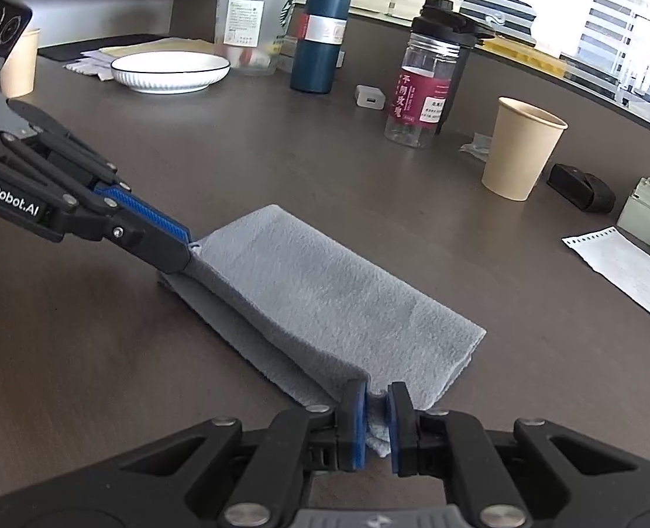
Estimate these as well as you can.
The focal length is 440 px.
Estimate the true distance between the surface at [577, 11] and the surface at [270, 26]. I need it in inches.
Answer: Approx. 18.4 in.
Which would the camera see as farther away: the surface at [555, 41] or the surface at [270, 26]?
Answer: The surface at [270, 26].
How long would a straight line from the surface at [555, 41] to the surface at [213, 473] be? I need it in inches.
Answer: Approx. 24.2 in.
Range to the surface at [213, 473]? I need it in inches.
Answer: Approx. 2.8 in.
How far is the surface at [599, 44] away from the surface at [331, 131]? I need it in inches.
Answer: Approx. 14.6 in.
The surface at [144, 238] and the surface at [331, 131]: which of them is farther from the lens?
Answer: The surface at [331, 131].
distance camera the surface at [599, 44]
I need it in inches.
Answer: Approx. 16.8 in.
